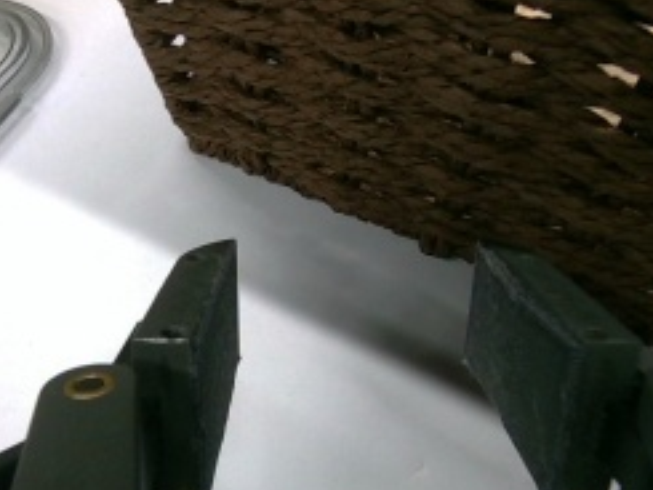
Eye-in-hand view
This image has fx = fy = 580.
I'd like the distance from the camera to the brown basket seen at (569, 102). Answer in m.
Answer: 0.101 metres.
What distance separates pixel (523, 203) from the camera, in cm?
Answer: 12.4 centimetres.
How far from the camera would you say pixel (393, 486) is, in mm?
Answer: 125 millimetres.
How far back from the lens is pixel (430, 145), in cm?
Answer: 12.6 centimetres.
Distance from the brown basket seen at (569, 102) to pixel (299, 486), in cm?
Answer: 9.4 centimetres.
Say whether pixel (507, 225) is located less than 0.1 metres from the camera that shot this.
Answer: No.
